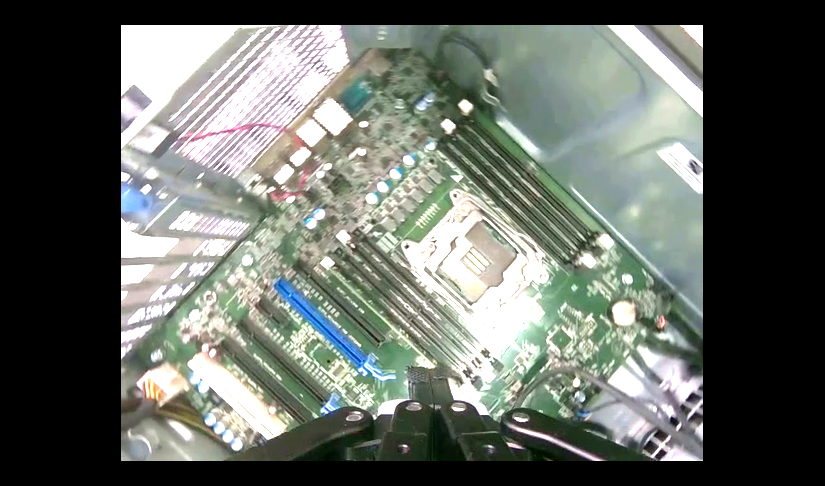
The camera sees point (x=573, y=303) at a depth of 29 centimeters.
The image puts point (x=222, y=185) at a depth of 24 centimeters.
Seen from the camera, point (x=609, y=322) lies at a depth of 29 centimeters.
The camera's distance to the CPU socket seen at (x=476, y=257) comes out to 29 centimeters.
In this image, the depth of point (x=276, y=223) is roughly 28 centimeters.
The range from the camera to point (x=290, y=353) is 28 centimeters.
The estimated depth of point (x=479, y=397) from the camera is 28 centimeters.
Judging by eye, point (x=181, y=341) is 28 centimeters from the camera.
